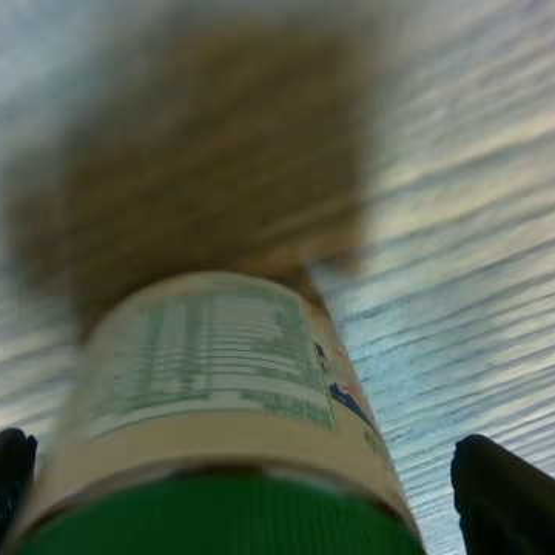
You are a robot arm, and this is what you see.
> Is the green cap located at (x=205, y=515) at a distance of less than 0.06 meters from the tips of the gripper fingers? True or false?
true
